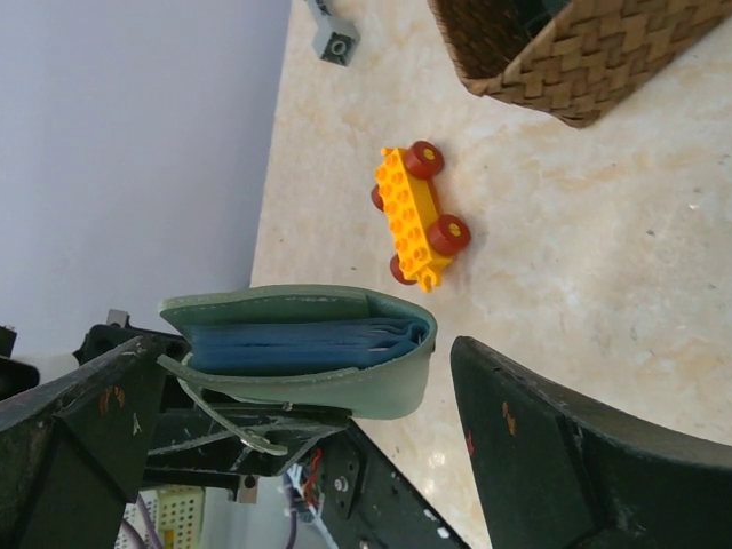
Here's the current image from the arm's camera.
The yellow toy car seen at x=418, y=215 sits 220 mm from the gripper's fingertips.
